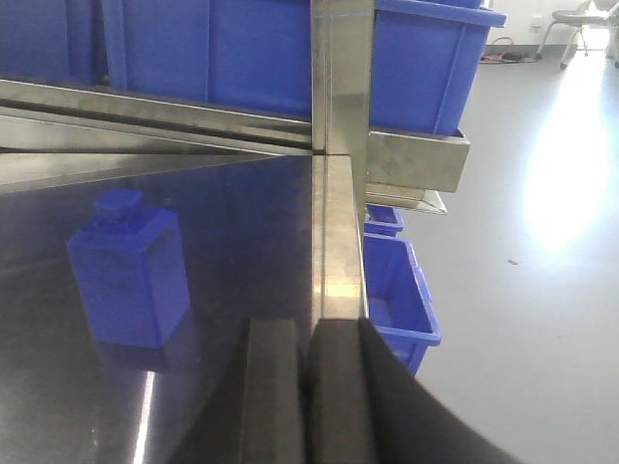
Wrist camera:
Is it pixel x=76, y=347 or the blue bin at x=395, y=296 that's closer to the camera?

Pixel x=76, y=347.

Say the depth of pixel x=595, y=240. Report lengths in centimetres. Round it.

175 centimetres.

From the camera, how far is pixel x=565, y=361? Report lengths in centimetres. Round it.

123 centimetres.

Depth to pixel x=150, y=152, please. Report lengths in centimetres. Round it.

58 centimetres.

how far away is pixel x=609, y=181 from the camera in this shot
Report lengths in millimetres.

2194 millimetres.

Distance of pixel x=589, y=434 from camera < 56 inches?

Yes.

